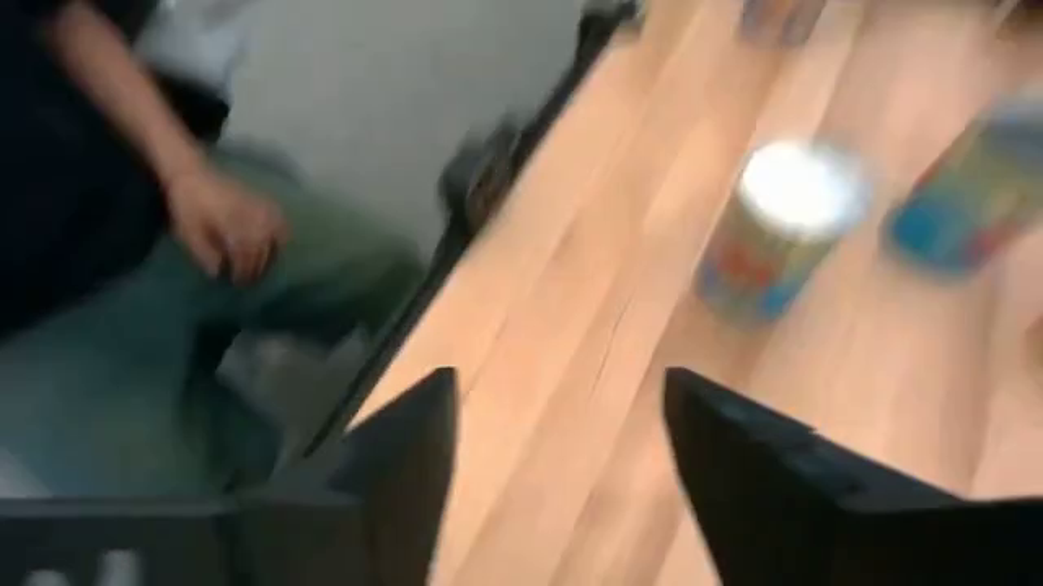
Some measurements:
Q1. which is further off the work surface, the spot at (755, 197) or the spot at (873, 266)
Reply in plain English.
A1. The spot at (755, 197) is higher.

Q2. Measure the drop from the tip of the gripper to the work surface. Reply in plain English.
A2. The drop is 8 inches.

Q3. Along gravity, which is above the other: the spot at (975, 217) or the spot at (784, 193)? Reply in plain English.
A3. The spot at (784, 193) is higher.

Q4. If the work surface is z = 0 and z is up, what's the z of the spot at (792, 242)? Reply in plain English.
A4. Its height is 3 inches.

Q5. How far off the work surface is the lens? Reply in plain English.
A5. The camera is at 13 inches.

